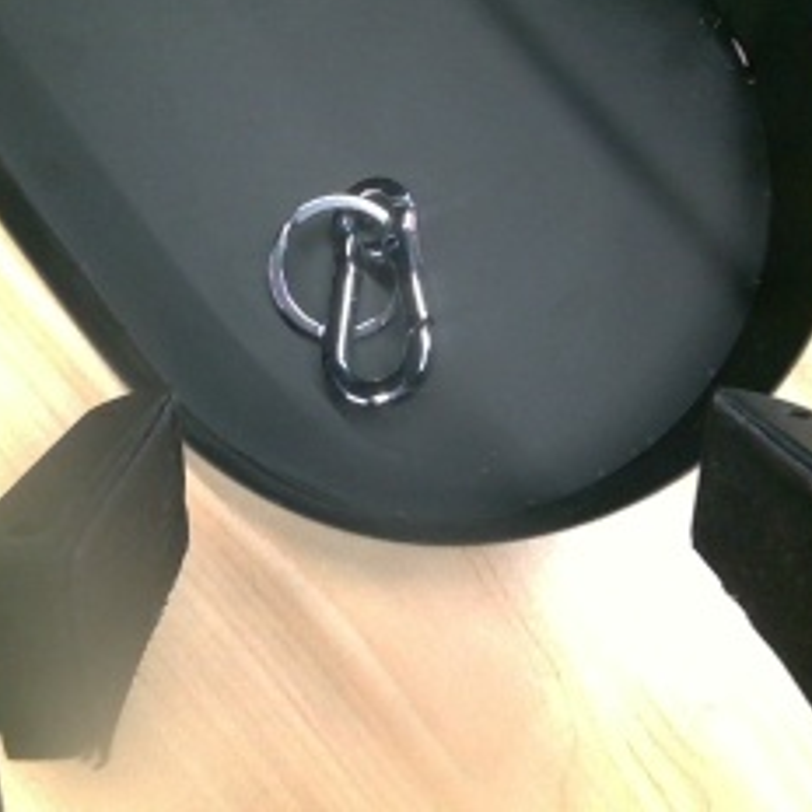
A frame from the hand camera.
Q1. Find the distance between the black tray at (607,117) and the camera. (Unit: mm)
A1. 171 mm.

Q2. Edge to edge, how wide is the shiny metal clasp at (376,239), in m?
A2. 0.032 m.

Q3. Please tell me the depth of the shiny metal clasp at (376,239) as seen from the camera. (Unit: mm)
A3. 168 mm.

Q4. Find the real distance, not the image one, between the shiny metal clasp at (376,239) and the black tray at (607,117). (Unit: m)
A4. 0.059 m.

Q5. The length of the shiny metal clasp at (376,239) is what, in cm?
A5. 4.6 cm.

